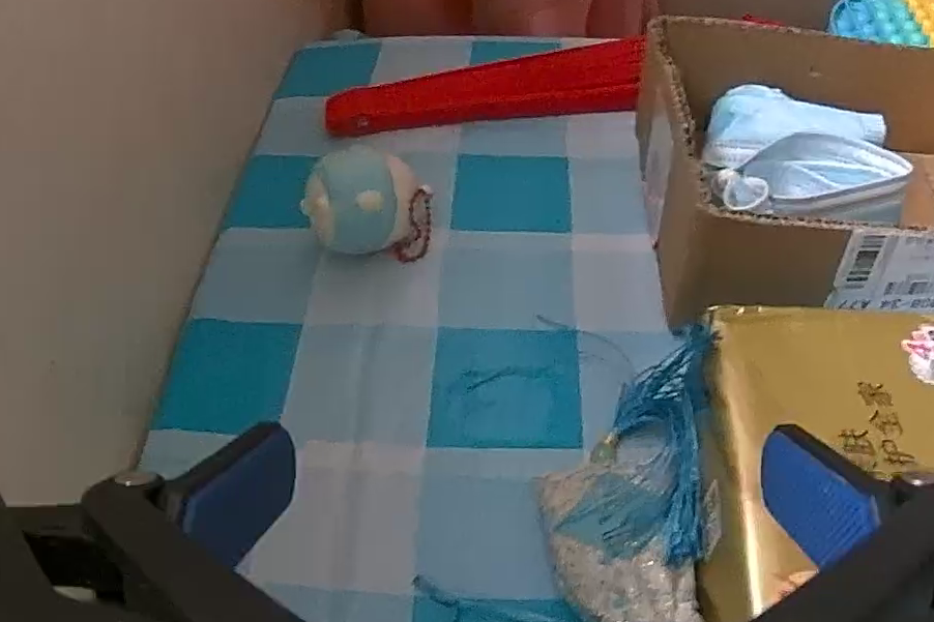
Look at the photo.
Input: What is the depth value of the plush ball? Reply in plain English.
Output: From the look of it, the plush ball is 30.5 centimeters from the camera.
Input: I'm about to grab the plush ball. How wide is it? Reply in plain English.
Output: To grasp the plush ball, the gripper must open about 4.5 centimeters.
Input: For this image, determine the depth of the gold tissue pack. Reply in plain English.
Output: From where the picture was taken, the gold tissue pack is about 20.9 centimeters away.
